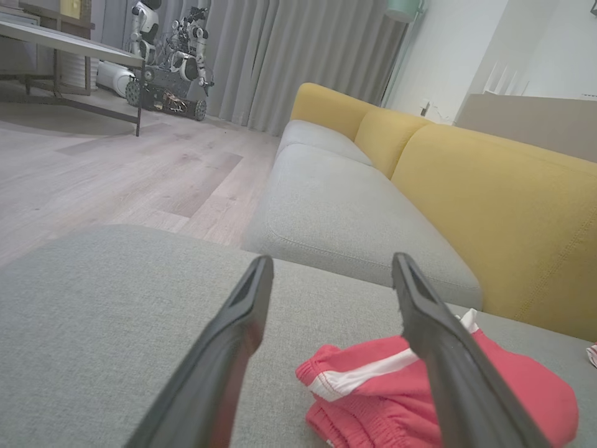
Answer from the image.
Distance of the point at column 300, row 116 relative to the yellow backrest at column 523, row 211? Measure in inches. Just about 93.5 in.
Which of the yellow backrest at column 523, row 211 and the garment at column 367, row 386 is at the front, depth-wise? Looks like the garment.
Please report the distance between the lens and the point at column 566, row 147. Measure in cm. That's 93.9 cm.
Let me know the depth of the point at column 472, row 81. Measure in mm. 1641 mm, roughly.
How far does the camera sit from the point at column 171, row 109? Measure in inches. The depth is 116.1 in.
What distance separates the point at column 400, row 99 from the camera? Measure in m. I'd estimate 2.806 m.
